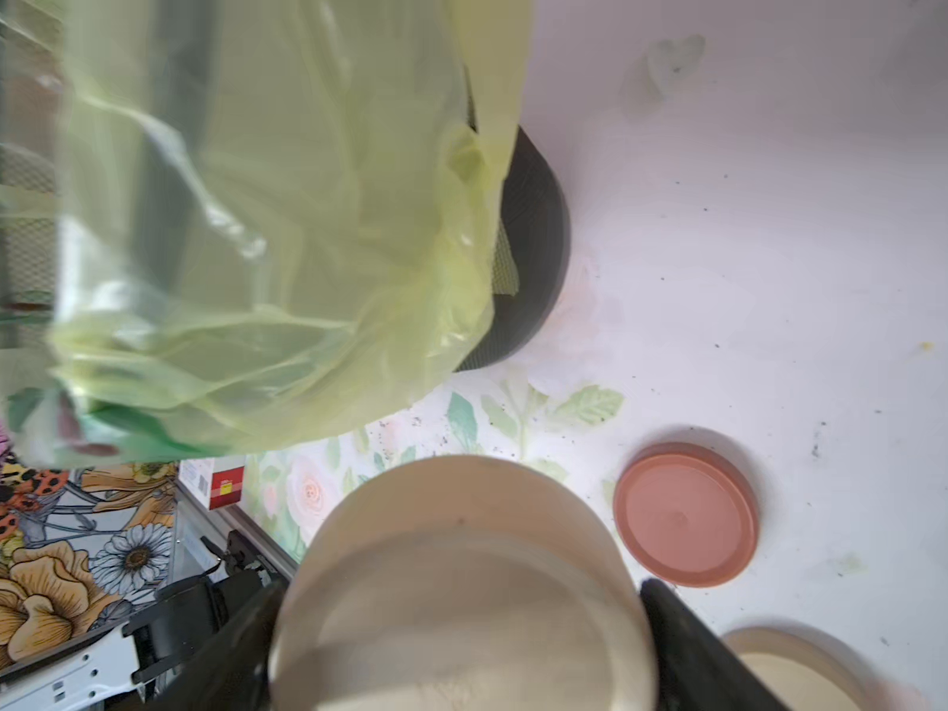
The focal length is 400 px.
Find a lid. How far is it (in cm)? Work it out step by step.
Position in the image: (686, 516)
Endpoints: (634, 556), (742, 476)
Apparent span = √((742 − 634)² + (556 − 476)²) = 134 px
Physical span ≈ 8.4 cm
Depth = focal length × physical span / apparent span = 400 × 8.4 / 134 = 25.1 cm
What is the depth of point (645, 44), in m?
0.274
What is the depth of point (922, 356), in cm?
20.4
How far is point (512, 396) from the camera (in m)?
0.339
